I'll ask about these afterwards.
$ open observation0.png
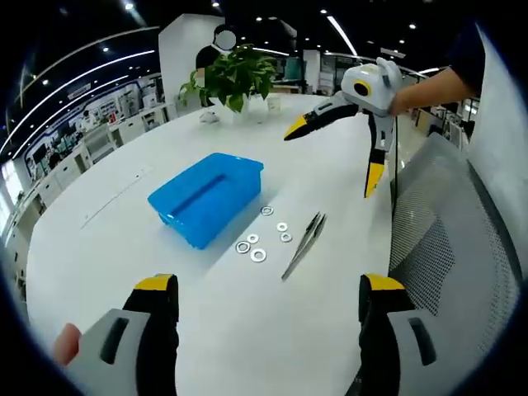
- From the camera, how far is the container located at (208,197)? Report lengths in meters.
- About 0.304m.
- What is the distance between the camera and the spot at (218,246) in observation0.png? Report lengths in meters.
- About 0.227m.
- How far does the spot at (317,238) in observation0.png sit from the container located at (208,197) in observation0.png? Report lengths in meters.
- About 0.199m.
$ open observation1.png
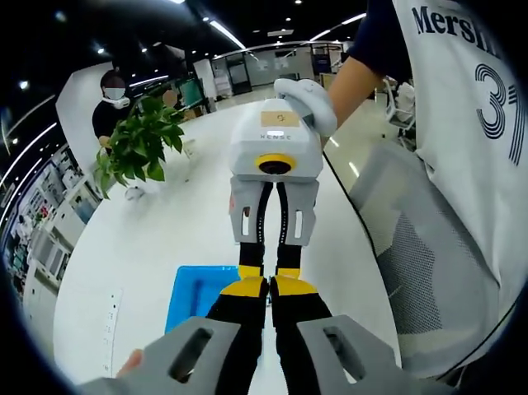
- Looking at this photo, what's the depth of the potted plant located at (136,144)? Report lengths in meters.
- About 0.374m.
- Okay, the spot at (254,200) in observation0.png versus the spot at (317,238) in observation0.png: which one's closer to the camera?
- The spot at (317,238) in observation0.png.
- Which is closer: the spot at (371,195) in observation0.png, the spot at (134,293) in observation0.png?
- The spot at (134,293) in observation0.png.
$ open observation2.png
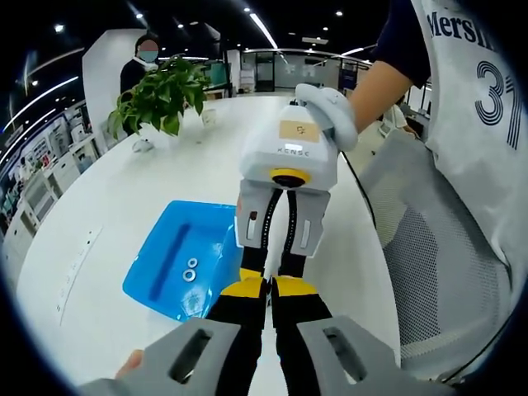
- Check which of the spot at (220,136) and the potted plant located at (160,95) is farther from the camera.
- The spot at (220,136).
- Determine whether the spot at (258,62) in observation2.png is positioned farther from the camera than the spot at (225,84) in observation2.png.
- Yes.
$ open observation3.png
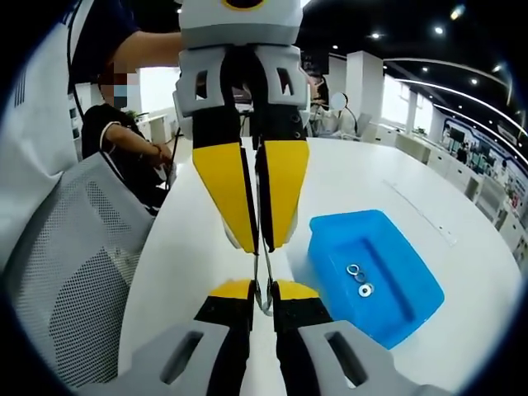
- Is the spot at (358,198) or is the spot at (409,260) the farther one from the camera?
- The spot at (358,198).
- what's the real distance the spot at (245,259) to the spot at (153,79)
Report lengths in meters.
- About 5.108m.
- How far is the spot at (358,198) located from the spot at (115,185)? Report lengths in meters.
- About 0.468m.
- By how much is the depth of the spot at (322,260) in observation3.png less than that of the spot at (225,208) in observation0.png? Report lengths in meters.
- 0.059m.
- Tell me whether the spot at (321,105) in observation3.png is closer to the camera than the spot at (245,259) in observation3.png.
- No.
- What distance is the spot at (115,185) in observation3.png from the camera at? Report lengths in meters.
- About 0.204m.
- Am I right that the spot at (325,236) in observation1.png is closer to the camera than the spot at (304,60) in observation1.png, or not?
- Yes.
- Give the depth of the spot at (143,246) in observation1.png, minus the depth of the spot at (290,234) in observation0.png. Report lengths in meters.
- 0.143m.
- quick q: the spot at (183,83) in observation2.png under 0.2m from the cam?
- No.
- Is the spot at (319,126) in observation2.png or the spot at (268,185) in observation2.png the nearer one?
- The spot at (319,126) in observation2.png.
